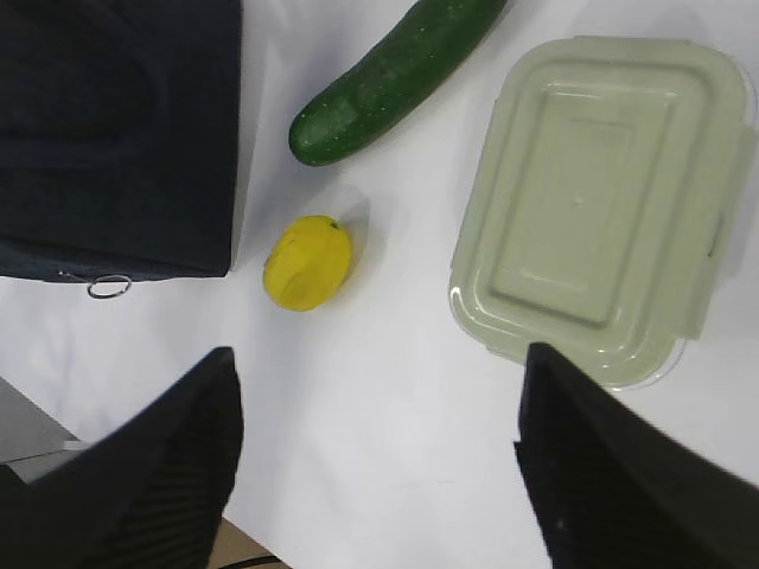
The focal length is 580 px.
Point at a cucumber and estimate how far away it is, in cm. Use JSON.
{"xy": [439, 32], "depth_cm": 32.0}
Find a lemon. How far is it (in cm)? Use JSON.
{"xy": [306, 267], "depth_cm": 35.7}
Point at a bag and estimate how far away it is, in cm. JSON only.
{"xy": [120, 89], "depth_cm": 35.0}
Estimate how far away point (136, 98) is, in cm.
36.0
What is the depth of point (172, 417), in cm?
8.8
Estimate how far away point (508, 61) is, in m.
0.34
